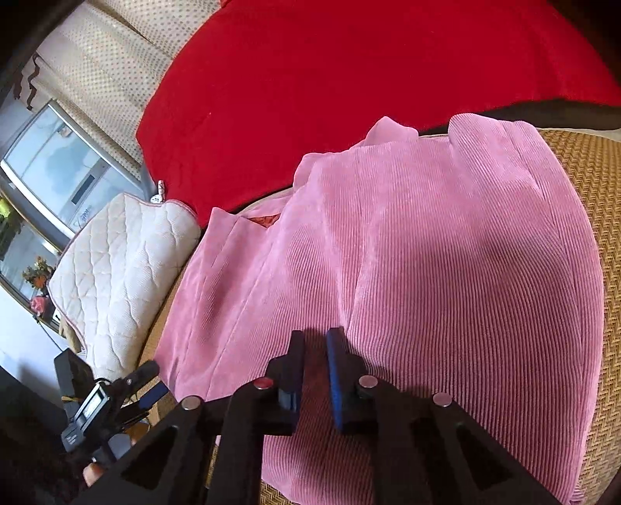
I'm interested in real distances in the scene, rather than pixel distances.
- How far apart, point to point, are the point at (331, 315) and the point at (373, 208)?
- 0.071 metres
- Distance of the point at (373, 208) from camera < 0.23 metres?
- yes
- Does the camera see the point at (129, 360) from a shorter distance than the point at (331, 315)?
- no
